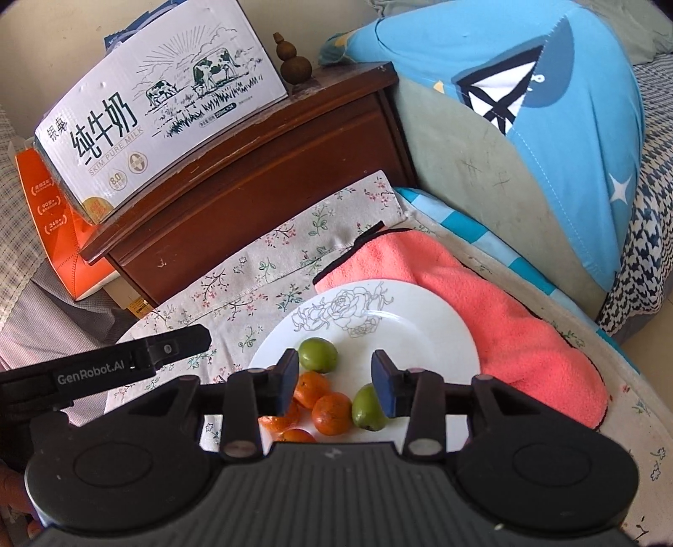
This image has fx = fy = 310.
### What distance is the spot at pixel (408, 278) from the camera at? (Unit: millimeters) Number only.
265

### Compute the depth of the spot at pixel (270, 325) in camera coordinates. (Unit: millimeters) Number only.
335

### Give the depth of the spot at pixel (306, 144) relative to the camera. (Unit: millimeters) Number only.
364

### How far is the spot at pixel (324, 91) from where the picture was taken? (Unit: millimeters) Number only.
318

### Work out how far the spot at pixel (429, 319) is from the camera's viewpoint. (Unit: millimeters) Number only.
233

